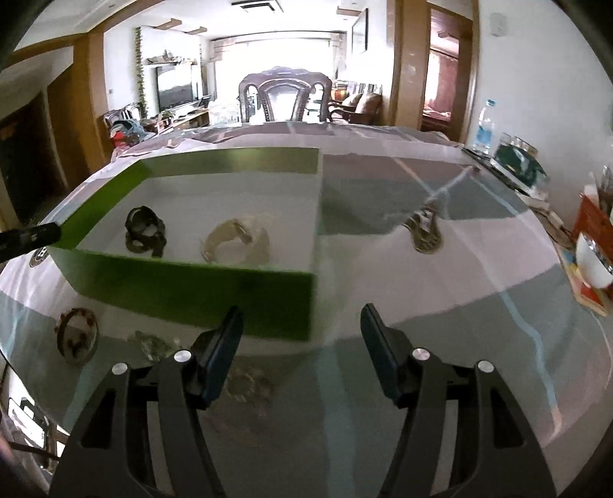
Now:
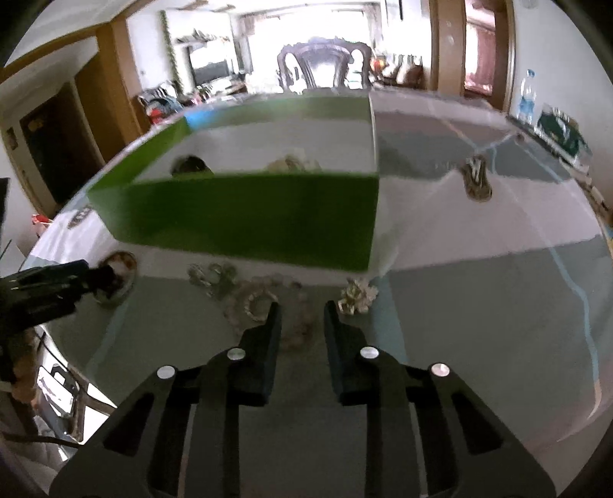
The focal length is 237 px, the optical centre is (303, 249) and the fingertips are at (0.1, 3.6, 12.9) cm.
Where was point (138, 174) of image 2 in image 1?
[94, 225]
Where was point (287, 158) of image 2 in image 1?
[235, 222]
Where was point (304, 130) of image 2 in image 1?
[256, 181]
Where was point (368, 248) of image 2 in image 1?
[310, 325]
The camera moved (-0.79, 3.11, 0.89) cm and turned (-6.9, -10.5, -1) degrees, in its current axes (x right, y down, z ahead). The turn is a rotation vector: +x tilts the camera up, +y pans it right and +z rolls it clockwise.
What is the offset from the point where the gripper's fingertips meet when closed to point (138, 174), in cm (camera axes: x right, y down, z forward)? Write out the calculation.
In image 1: (94, 225)
Lens distortion: too large to triangulate
Depth by eye ≈ 23.4 cm
Right of the camera ≈ -20.9 cm
Down from the camera ≈ -9.4 cm
From the fingertips = (right, down, depth) - fingertips = (-20.9, -9.4, 23.4) - (0.1, 3.6, 12.9) = (-21.0, -13.0, 10.5) cm
Would closing now pinch that exact spot? no
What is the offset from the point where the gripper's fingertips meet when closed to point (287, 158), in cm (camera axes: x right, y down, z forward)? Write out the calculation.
In image 1: (235, 222)
Lens distortion: too large to triangulate
Depth by eye ≈ 20.6 cm
Right of the camera ≈ -1.5 cm
Down from the camera ≈ -8.3 cm
From the fingertips = (right, down, depth) - fingertips = (-1.5, -8.3, 20.6) - (0.1, 3.6, 12.9) = (-1.6, -11.9, 7.7) cm
Would closing now pinch that exact spot? no
